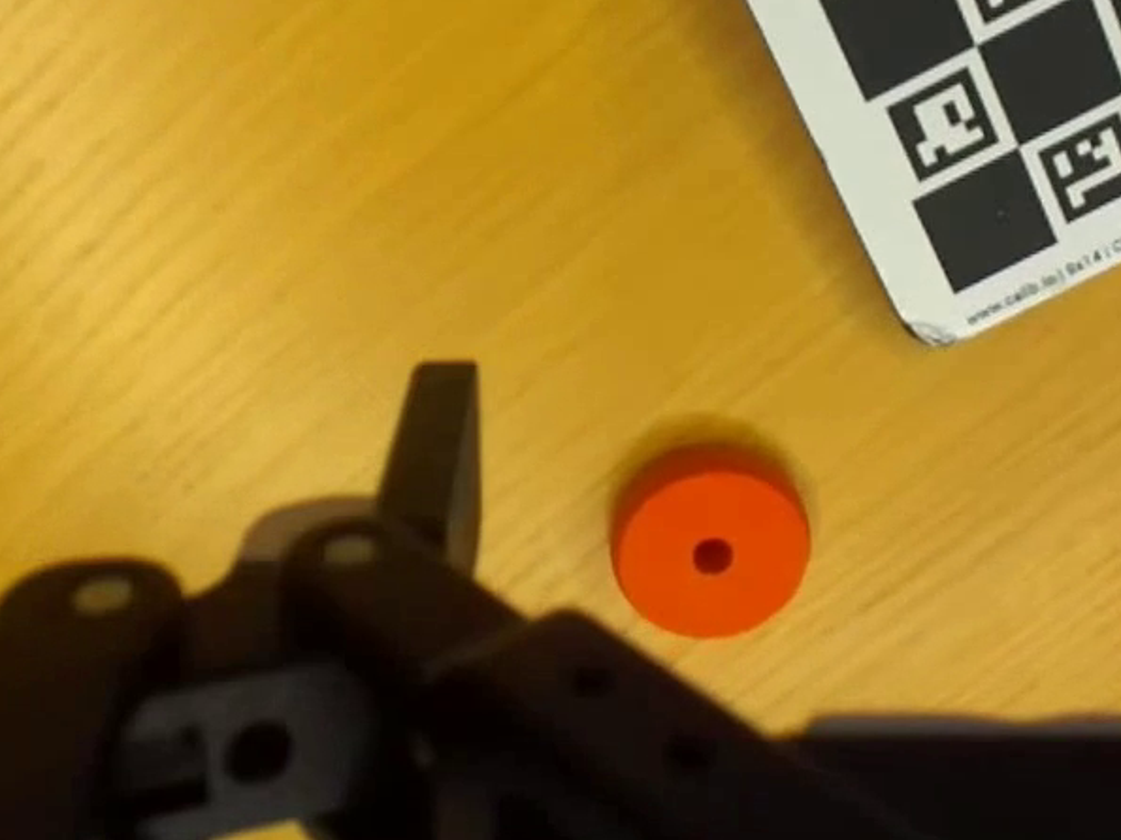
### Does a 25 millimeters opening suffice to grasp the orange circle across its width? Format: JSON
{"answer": false}

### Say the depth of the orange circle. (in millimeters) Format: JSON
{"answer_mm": 254}

